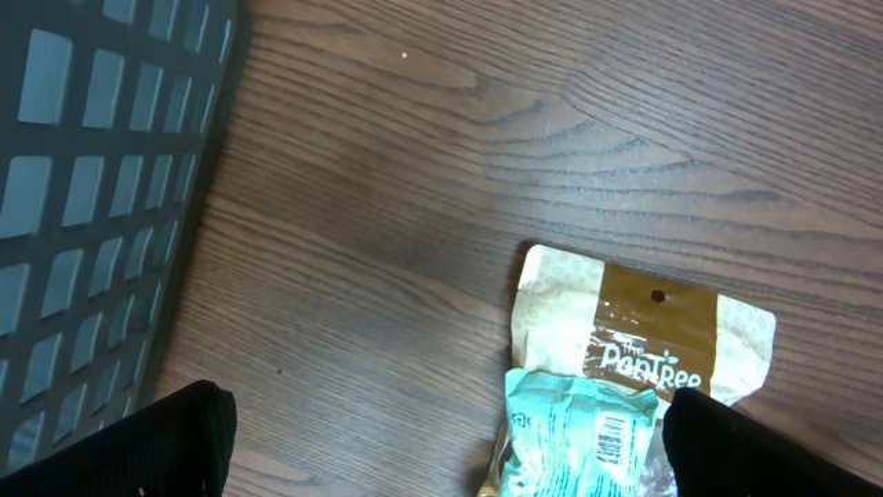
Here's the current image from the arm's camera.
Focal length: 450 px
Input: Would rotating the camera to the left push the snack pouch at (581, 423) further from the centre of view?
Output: Yes.
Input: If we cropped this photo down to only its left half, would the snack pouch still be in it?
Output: No.
